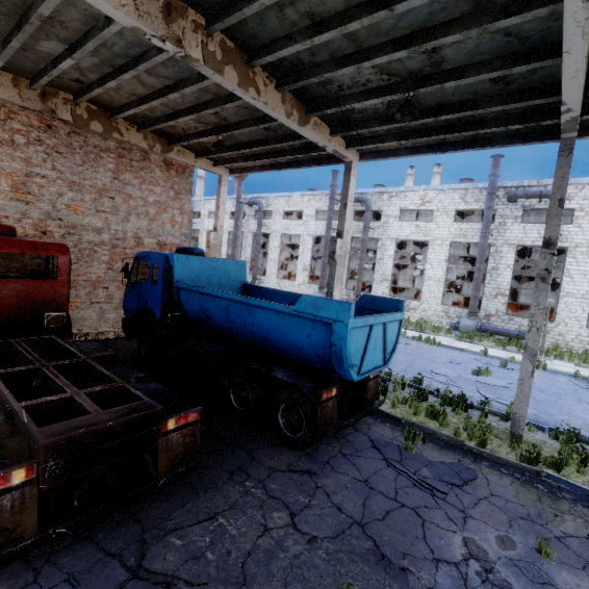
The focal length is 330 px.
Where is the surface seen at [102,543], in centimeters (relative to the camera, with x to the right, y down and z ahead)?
(-249, 324, 440)

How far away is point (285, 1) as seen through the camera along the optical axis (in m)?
5.87

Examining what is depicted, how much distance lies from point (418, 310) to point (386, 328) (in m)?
22.2

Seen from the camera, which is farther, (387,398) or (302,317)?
(387,398)

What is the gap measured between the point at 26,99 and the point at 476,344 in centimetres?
2411

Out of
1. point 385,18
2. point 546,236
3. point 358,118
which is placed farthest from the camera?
point 358,118

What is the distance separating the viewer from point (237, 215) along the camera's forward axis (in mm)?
40260

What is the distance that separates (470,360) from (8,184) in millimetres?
20032

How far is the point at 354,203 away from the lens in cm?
3168

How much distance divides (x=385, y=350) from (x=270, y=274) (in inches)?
1239

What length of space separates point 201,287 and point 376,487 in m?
6.02

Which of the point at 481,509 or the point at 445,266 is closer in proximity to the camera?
the point at 481,509

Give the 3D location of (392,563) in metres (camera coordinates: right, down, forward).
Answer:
(1.34, 3.65, 4.56)

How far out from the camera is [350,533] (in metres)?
5.00

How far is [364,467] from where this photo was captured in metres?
6.67

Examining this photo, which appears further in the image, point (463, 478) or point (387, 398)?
point (387, 398)

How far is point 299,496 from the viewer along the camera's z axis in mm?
5650

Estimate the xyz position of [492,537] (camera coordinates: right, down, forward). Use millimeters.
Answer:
(3093, 3784, 5212)

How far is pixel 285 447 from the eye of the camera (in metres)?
7.07

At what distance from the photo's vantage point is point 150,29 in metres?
5.75

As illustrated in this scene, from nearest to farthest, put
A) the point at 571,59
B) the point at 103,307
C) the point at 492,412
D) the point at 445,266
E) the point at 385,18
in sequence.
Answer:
the point at 571,59 < the point at 385,18 < the point at 492,412 < the point at 103,307 < the point at 445,266

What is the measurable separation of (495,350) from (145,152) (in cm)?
2139

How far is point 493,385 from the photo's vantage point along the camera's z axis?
12.7 metres
